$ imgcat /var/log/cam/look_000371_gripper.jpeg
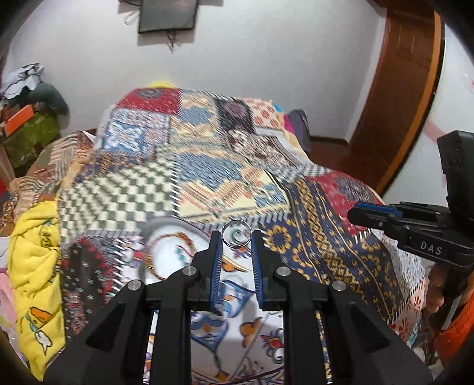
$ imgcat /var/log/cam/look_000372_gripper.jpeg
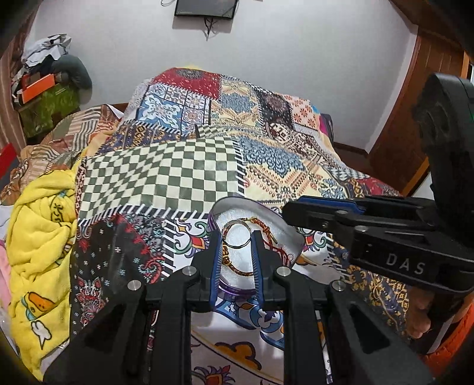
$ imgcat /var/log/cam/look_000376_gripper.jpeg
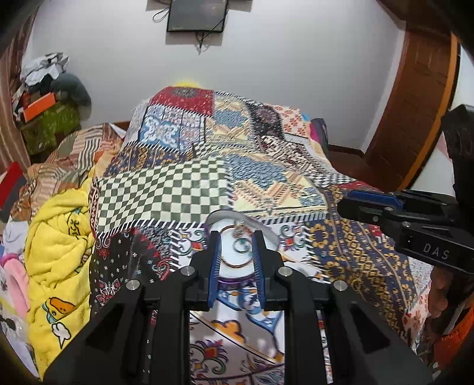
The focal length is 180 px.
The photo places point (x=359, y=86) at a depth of 51.8 inches.
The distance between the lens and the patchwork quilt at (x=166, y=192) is 10.4 inches.
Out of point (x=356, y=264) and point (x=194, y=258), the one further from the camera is point (x=356, y=264).
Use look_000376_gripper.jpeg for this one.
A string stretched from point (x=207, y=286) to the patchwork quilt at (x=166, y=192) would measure 8.6 inches.
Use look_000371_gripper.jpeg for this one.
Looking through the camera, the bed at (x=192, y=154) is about 14.2 inches away.
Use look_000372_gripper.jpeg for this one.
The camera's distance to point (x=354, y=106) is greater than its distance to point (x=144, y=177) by 48.2 inches.
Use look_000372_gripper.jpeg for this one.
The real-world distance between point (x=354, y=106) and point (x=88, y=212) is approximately 81.6 inches.
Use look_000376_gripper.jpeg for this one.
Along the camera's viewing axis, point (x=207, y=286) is 2.8 inches out.
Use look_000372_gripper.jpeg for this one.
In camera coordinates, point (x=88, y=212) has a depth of 7.3 inches.
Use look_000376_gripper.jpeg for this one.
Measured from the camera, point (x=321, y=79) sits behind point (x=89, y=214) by 38.4 inches.
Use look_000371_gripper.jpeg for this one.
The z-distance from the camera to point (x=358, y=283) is 7.4 inches.
